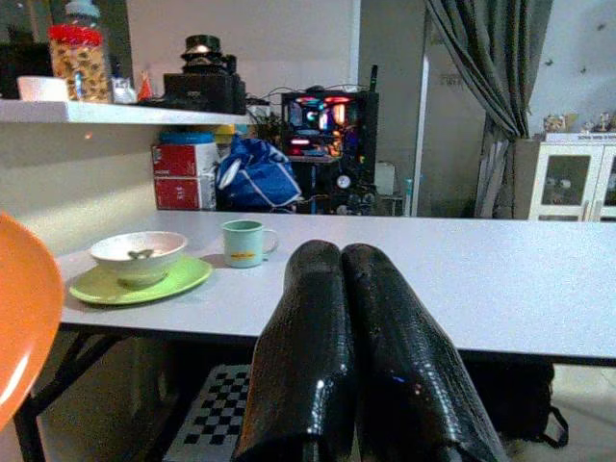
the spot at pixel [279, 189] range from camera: 50.4 inches
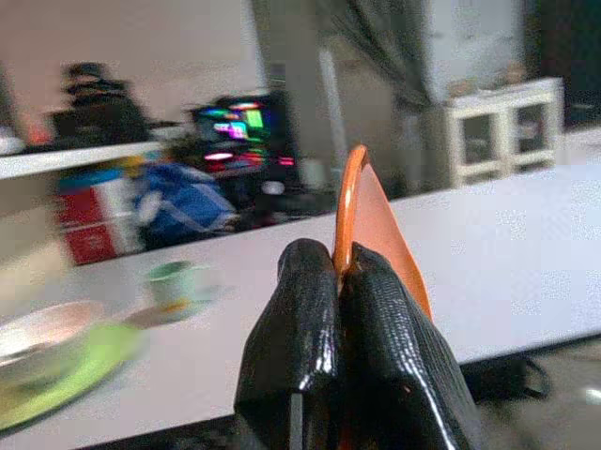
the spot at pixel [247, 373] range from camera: 2.5 inches
